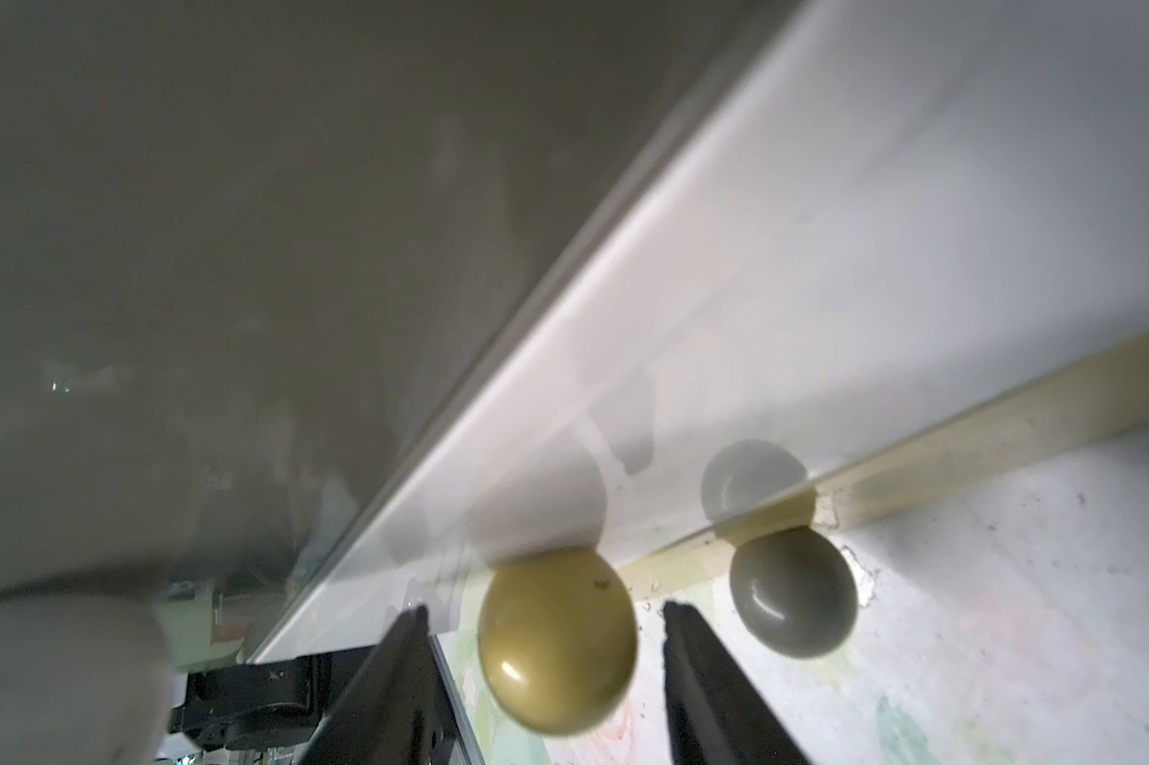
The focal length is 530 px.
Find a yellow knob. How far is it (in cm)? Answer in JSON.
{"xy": [558, 643], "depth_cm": 8.3}
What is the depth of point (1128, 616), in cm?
10.7
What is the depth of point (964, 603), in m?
0.13
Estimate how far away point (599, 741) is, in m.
0.23
